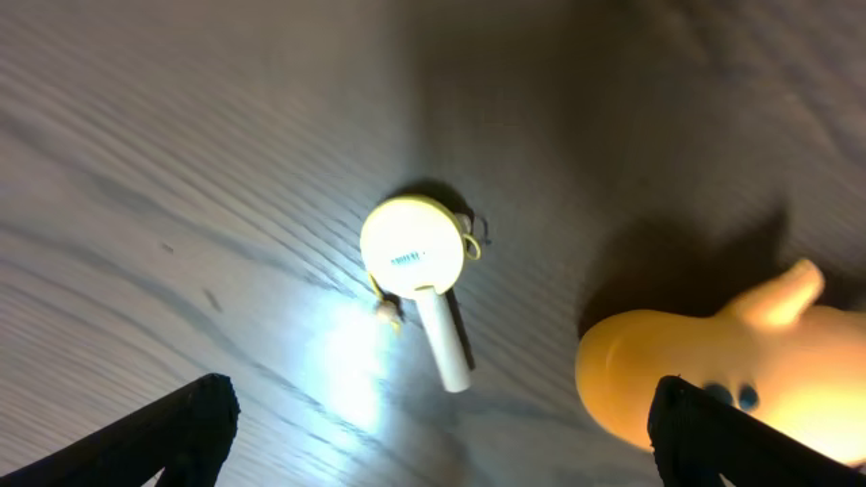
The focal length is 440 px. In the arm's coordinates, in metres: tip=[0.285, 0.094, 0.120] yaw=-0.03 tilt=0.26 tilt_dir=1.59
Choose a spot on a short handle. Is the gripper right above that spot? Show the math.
Short handle: at (435, 310)
Where the gripper would land: (437, 268)
Error right in the image ≈ 0.000 m
Error up in the image ≈ -0.022 m
Image right, in the arm's axes = (cos(yaw), sin(yaw)) = (cos(-0.03), sin(-0.03)) = (1.000, -0.030)
Image up, in the arm's axes = (-sin(yaw), cos(yaw)) = (0.030, 1.000)
Move = error right * image right + error up * image up = 0.000 * (1.000, -0.030) + (-0.022) * (0.030, 1.000) = (-0.001, -0.022) m
Target = tip + move = (0.285, 0.094) + (-0.001, -0.022) = (0.284, 0.072) m
Length of the move = sqrt((-0.001)^2 + (-0.022)^2) = 0.022 m
Lined up (within 0.02 m)? 0.022 >= 0.02, so no
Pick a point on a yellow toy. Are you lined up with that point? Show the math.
Yellow toy: at (771, 353)
Where the gripper would land: (437, 268)
Error right in the image ≈ 0.125 m
Error up in the image ≈ -0.018 m
Image right, in the arm's axes = (cos(yaw), sin(yaw)) = (cos(-0.03), sin(-0.03)) = (1.000, -0.030)
Image up, in the arm's axes = (-sin(yaw), cos(yaw)) = (0.030, 1.000)
Move = error right * image right + error up * image up = 0.125 * (1.000, -0.030) + (-0.018) * (0.030, 1.000) = (0.124, -0.022) m
Target = tip + move = (0.285, 0.094) + (0.124, -0.022) = (0.409, 0.072) m
Length of the move = sqrt(0.124^2 + (-0.022)^2) = 0.126 m
Lined up (within 0.02 m)? 0.126 >= 0.02, so no
